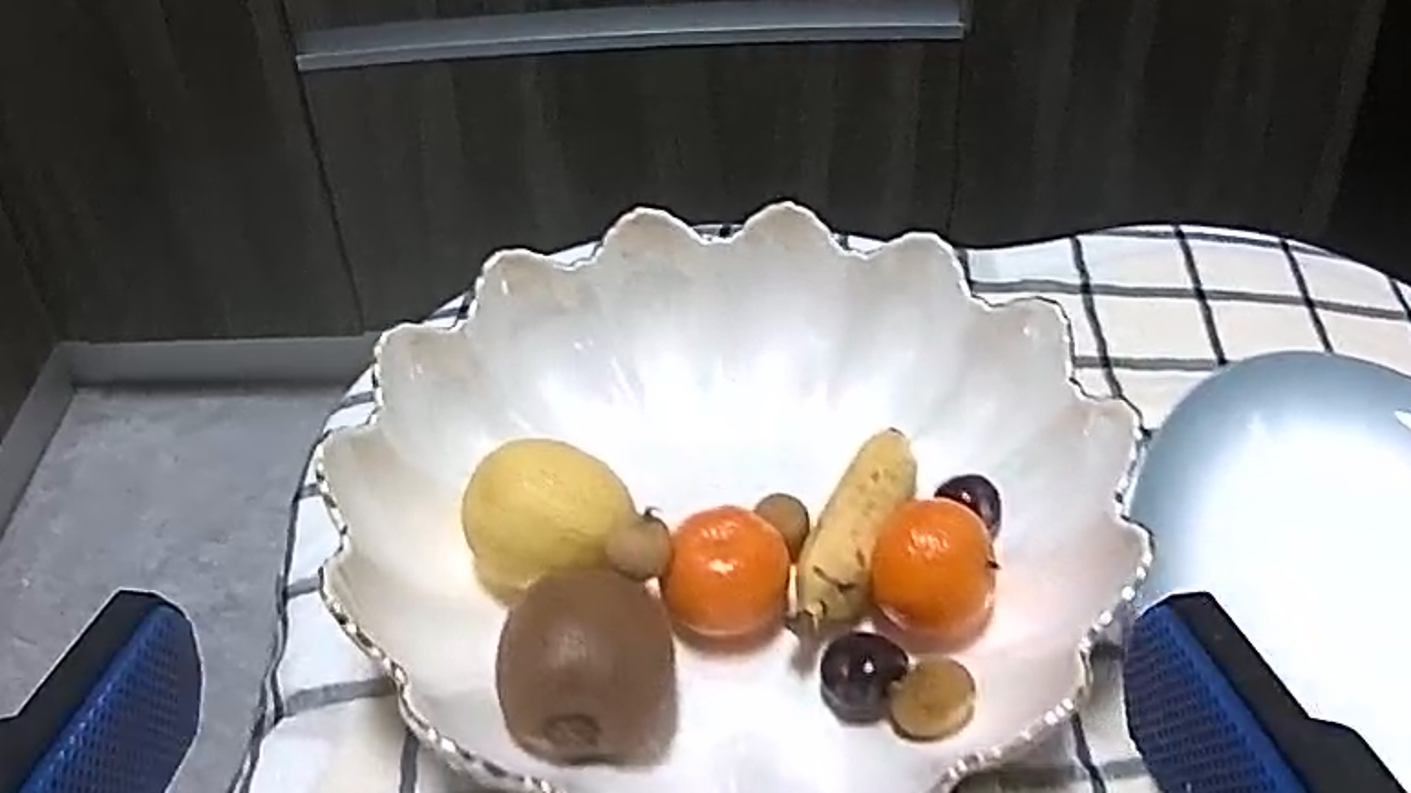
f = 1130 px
the kiwi at (x=587, y=644) how wide
Measure in cm. No need to be exact. Leave out the unit.
6

camera to the kiwi at (x=587, y=644) distance pls
Measure in cm. No need to be exact. Leave out the unit.
33

